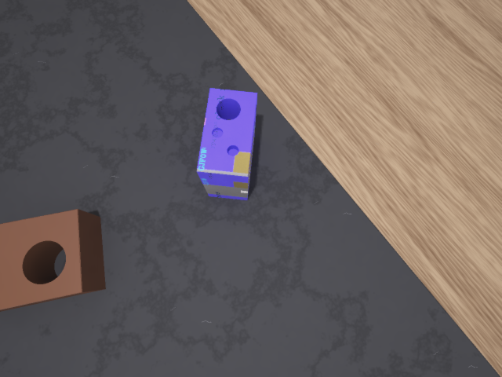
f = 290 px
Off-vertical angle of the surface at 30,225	90°
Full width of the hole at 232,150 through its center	1 cm
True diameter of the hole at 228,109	2 cm
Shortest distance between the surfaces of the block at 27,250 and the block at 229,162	11 cm
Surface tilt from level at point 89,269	90°
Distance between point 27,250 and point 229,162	18 cm
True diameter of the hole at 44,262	3 cm
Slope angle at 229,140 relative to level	0°
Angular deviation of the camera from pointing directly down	16°
